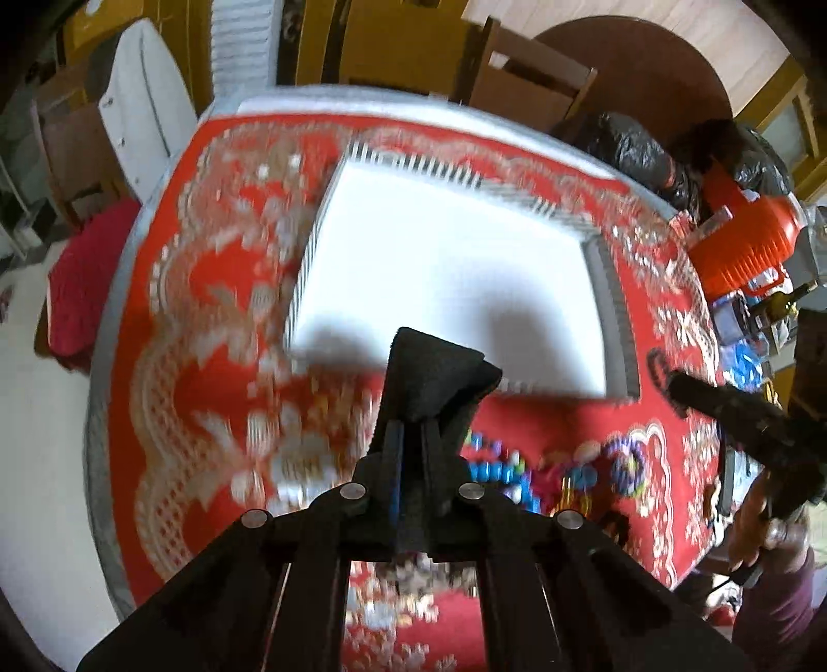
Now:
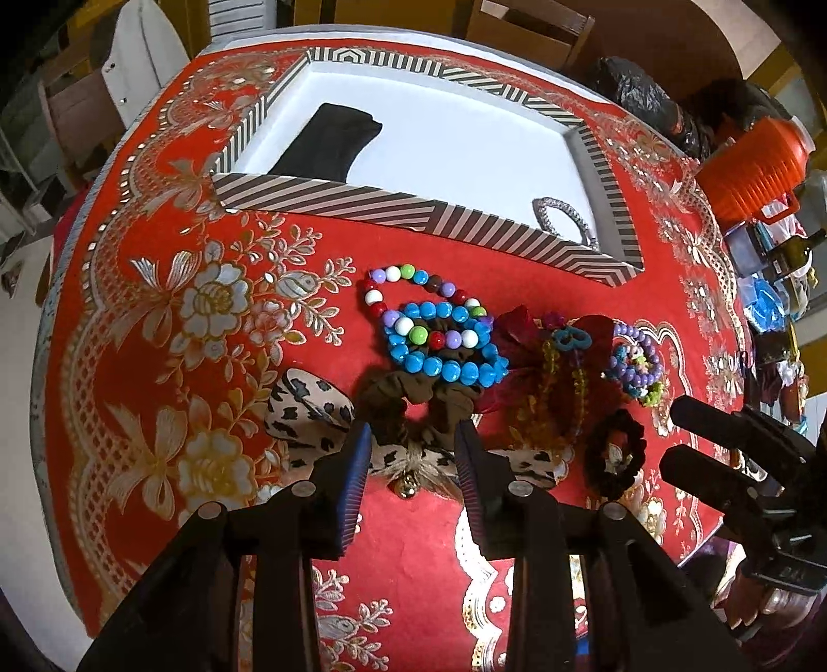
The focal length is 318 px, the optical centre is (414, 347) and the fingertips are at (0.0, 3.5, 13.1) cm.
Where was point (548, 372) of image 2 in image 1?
[564, 502]
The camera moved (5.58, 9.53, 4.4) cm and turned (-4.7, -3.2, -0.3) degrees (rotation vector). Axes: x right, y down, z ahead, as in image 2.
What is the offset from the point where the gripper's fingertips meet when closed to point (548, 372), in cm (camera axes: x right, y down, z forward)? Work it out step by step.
In image 1: (564, 502)
Lens distortion: too large to triangulate
Depth by eye ≈ 17.5 cm
Right of the camera ≈ 7.9 cm
Down from the camera ≈ 1.5 cm
Offset = (right, down, depth) - fingertips = (7.9, 1.5, 17.5) - (0.0, 3.5, 13.1) = (7.9, -2.0, 4.4) cm
Between the fingers? no
